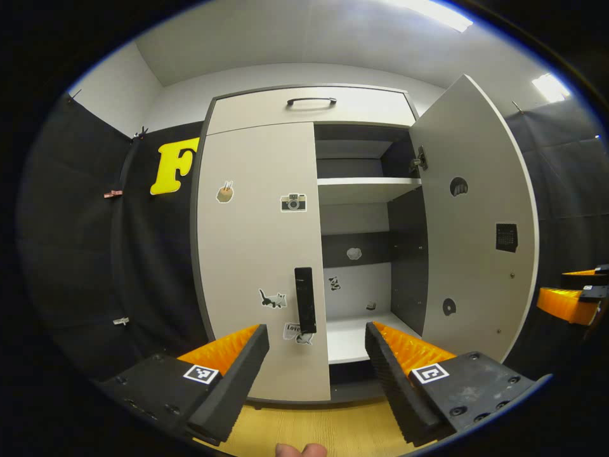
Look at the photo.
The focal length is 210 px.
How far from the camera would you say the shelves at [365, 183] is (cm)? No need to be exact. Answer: about 42 centimetres
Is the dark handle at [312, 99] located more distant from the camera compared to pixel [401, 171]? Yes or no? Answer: no
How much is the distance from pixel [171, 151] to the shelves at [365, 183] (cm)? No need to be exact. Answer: about 93 centimetres
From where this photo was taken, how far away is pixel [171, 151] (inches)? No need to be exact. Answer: about 31 inches
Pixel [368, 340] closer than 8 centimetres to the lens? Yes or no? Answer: no
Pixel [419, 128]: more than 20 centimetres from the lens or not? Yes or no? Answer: yes
